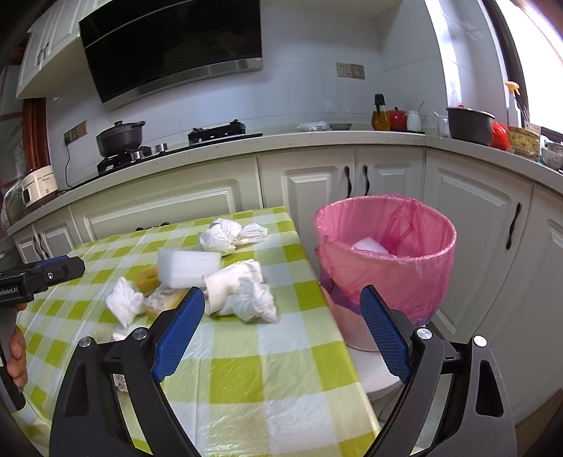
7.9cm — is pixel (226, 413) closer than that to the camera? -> No.
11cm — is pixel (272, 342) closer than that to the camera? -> No.
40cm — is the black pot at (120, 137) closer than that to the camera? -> No.
